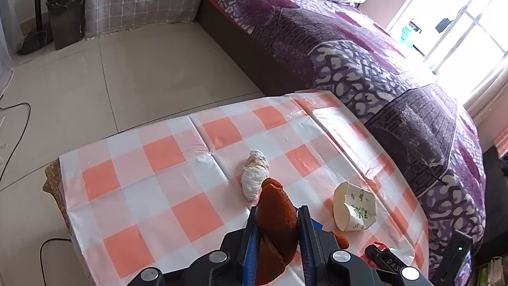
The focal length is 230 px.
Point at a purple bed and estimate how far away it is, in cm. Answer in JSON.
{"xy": [339, 40], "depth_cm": 70.2}
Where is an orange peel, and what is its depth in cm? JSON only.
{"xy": [275, 231], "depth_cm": 10.2}
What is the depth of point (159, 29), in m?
0.934
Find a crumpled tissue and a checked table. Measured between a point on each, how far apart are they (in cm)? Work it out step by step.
Crumpled tissue: pixel (254, 174), depth ≈ 33.3 cm
Checked table: pixel (144, 172), depth ≈ 28.7 cm
Difference across the image ≈ 15.8 cm
Depth difference = 33.3 − 28.7 = 4.6 cm
Straight-line distance = √(difference across the image² + depth difference²) = √(15.8² + 4.6²) = 16.5 cm
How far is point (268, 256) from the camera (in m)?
0.103
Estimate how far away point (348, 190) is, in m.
0.373
